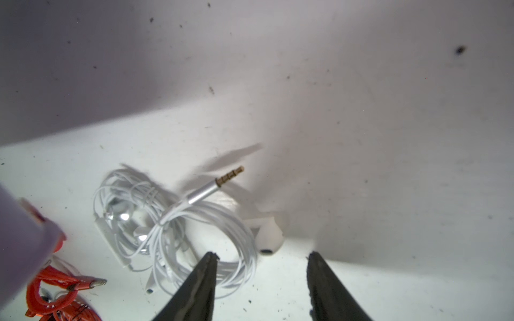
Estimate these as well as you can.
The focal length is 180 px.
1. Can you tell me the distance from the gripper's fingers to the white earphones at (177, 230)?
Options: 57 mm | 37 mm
57 mm
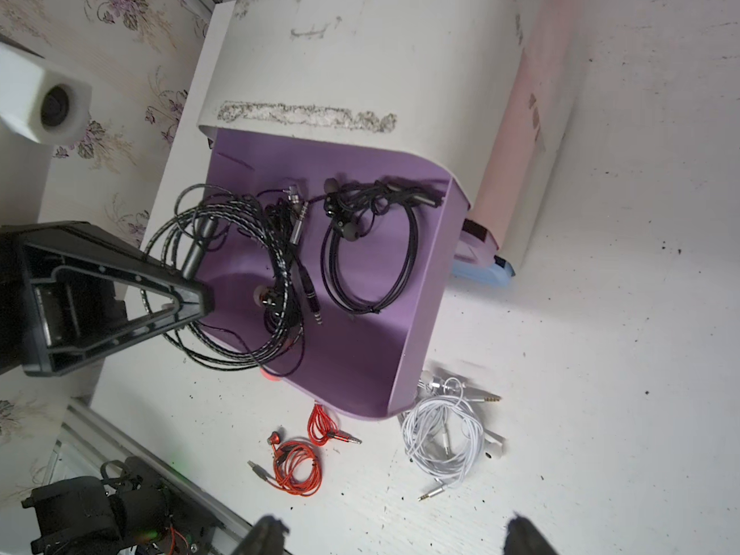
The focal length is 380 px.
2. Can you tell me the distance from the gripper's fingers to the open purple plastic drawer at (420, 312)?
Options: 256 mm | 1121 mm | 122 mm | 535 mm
122 mm
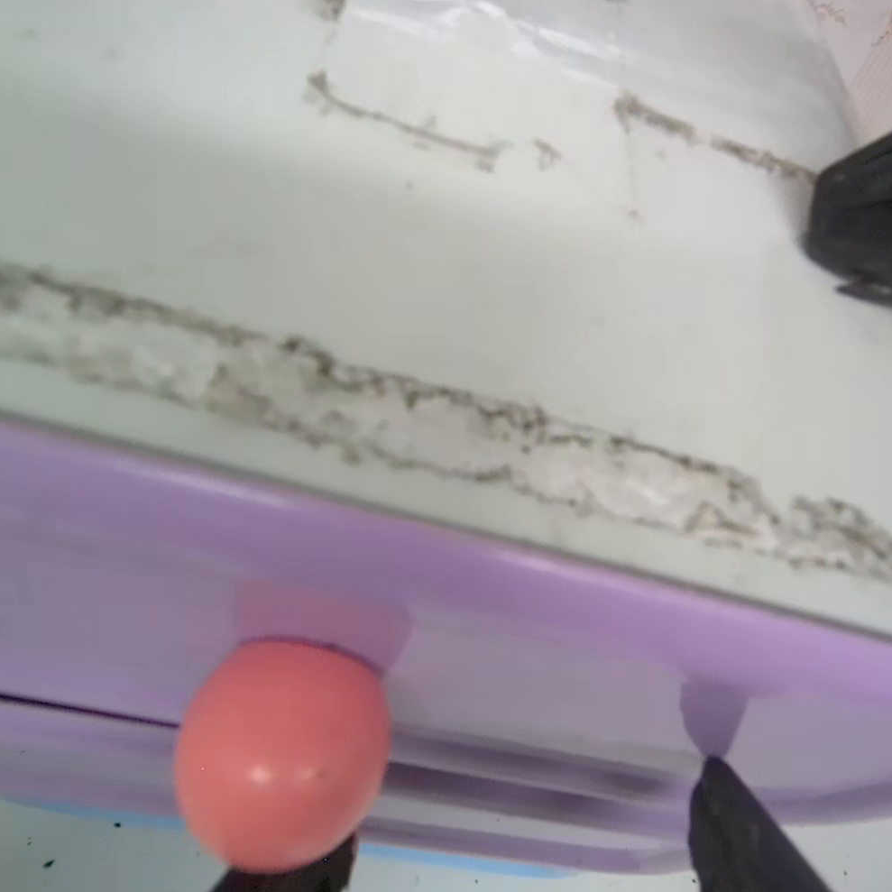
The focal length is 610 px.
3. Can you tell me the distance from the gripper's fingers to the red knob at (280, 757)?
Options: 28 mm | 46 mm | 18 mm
46 mm
